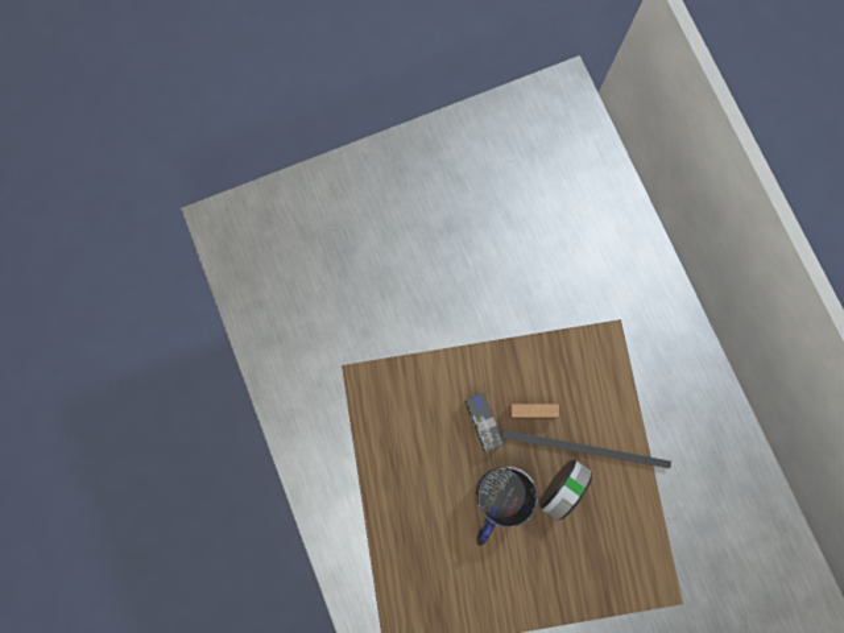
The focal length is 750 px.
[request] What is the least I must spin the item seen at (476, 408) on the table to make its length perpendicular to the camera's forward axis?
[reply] 69°.
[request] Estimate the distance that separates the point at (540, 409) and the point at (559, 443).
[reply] 68 mm.
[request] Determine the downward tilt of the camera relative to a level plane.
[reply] 80°.
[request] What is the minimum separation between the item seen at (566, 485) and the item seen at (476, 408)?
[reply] 90 mm.
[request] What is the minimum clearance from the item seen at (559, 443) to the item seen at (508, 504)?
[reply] 43 mm.
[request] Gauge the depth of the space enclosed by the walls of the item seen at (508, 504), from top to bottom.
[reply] 96 mm.
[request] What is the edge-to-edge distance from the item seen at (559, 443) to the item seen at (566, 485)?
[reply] 20 mm.
